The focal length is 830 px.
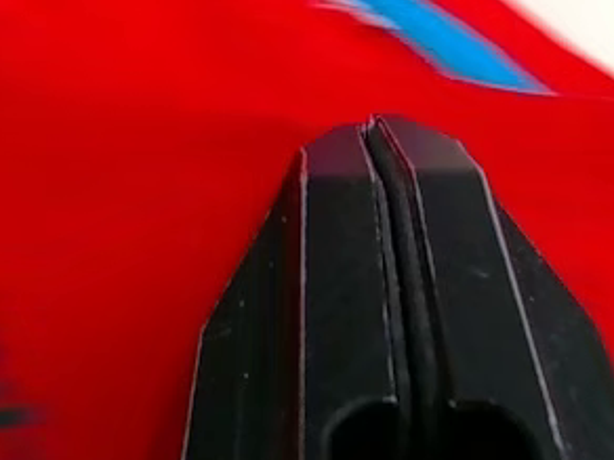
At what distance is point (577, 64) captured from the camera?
0.407 ft

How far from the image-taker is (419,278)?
0.210 ft

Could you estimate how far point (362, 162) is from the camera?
7.3 centimetres

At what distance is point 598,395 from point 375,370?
0.054ft

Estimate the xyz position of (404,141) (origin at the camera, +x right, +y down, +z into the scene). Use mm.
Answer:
(10, -9, 79)

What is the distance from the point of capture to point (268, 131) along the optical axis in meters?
0.103

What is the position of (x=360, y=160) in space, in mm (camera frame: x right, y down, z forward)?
(5, -6, 74)

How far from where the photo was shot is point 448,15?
0.416 feet

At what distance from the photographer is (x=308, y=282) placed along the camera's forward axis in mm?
62

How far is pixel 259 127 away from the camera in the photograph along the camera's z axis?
104 mm

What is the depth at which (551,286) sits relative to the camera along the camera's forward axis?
0.216 ft

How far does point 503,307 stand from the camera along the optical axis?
6.3 cm

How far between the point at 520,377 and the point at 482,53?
0.074 meters

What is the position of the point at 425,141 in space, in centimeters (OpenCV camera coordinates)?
(1.2, -0.9, 8.0)
